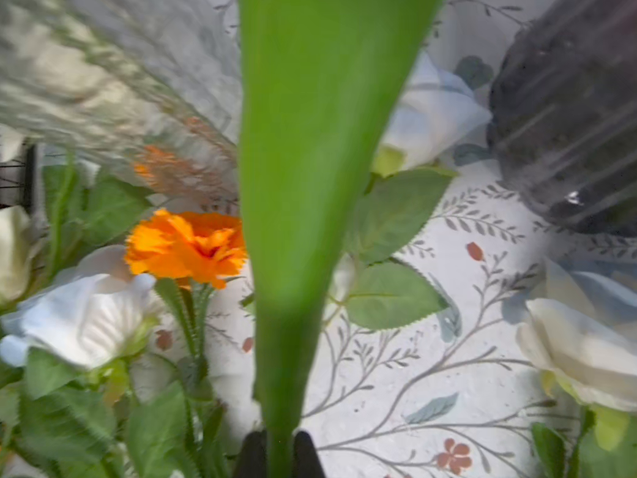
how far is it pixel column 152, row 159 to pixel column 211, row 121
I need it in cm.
The distance is about 2.7 centimeters.
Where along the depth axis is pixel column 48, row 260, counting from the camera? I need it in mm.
Maybe 241 millimeters.
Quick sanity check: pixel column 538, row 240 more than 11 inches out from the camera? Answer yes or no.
No
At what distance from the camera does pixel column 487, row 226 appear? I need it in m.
Somewhere near 0.225 meters.
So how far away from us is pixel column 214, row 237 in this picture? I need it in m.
0.201 meters or so.
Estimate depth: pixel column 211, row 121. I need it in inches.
Its depth is about 6.4 inches.
